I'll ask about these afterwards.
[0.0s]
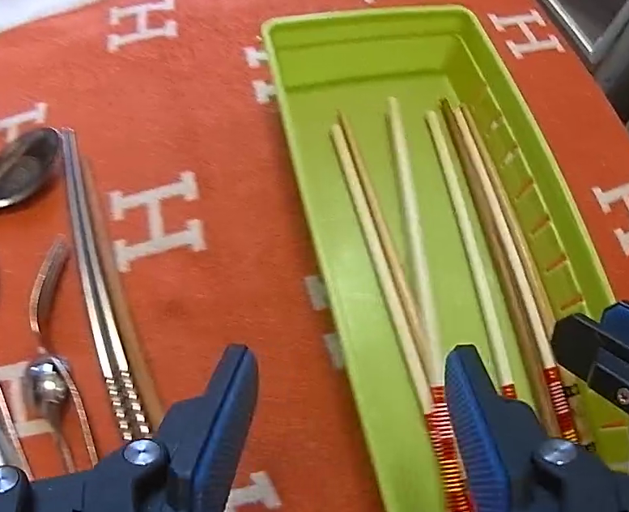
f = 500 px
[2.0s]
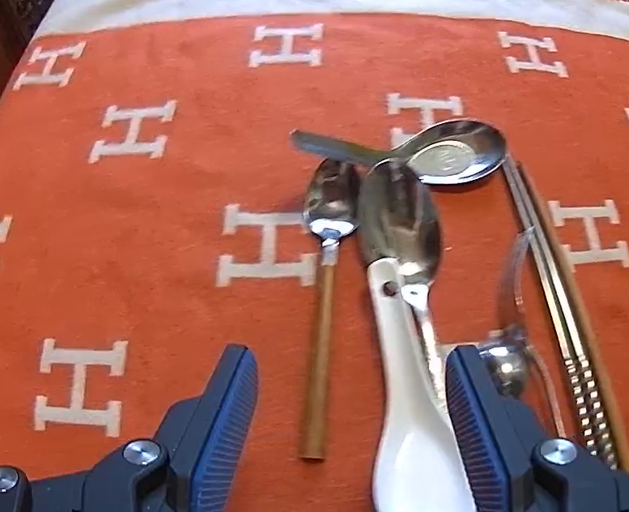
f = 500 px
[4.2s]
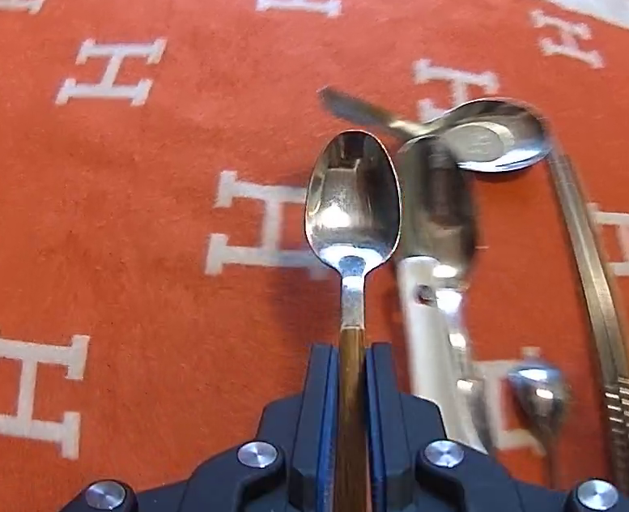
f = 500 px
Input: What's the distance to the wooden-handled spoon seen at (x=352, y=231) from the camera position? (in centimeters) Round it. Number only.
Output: 15
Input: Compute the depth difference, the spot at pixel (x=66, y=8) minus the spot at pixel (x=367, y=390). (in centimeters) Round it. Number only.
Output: 13
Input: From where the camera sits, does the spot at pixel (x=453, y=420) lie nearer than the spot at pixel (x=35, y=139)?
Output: yes
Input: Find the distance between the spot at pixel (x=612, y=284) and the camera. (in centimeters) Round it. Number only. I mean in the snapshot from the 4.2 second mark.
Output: 20
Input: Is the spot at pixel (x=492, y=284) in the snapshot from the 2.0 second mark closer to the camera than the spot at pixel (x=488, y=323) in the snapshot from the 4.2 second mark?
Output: no
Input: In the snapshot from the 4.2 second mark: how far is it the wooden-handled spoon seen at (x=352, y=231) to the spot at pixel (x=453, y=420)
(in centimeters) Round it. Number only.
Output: 8
